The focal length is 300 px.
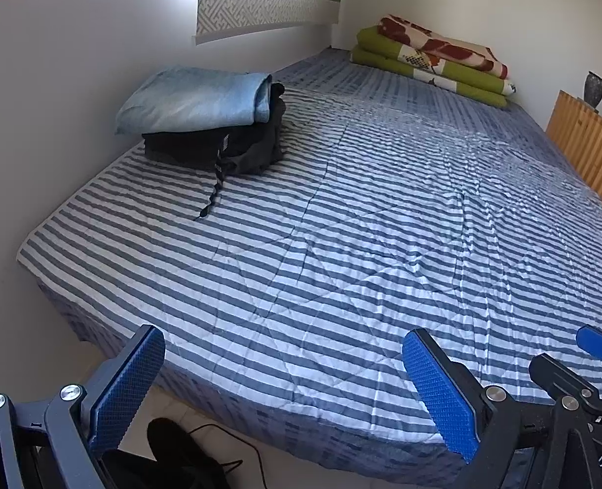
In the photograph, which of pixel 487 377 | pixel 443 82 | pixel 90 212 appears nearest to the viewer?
pixel 487 377

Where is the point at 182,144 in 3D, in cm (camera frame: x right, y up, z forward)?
(-26.9, 22.9, 63.1)

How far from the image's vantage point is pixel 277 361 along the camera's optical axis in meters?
0.389

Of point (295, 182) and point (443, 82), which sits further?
point (443, 82)

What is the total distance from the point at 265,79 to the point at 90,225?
1.727ft

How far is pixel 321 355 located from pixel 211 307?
0.178 meters

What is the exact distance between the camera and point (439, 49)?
5.202 feet

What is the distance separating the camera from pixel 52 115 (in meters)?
0.446

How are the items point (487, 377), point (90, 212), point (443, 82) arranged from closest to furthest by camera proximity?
point (487, 377), point (90, 212), point (443, 82)

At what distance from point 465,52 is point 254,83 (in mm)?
1776

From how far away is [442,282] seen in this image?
509mm

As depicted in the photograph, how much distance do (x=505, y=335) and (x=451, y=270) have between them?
0.167 meters

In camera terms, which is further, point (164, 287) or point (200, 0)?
point (200, 0)

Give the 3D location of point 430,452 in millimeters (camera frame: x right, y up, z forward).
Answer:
(183, -288, 320)

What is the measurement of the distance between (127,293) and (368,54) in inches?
82.71

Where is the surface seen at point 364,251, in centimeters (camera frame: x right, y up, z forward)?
(11.8, -1.3, 55.2)

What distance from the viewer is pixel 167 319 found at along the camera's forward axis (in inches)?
16.27

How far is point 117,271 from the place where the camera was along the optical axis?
1.511 ft

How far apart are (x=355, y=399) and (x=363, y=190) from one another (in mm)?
478

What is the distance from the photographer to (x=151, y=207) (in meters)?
0.586

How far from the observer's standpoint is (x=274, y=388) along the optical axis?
1.183ft

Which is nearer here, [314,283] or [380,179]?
[314,283]

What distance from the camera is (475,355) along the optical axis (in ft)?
1.322
